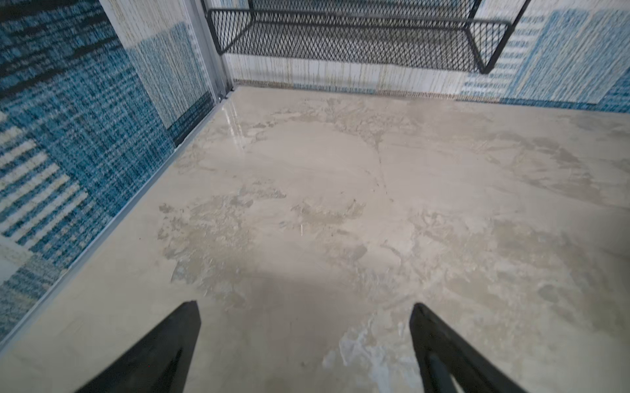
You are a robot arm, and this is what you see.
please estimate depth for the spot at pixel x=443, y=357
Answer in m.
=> Close to 0.074 m.
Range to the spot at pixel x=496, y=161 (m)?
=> The depth is 0.257 m.
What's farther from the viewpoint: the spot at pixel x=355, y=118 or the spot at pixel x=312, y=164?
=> The spot at pixel x=355, y=118 is the more distant one.
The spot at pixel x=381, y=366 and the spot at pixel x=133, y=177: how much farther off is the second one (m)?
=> Estimated 0.169 m.
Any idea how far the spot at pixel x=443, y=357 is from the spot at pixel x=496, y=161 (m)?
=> Close to 0.270 m.
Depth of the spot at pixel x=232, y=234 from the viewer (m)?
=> 0.210 m from the camera.
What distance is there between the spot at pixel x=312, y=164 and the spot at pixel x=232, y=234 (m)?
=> Straight line: 0.119 m.
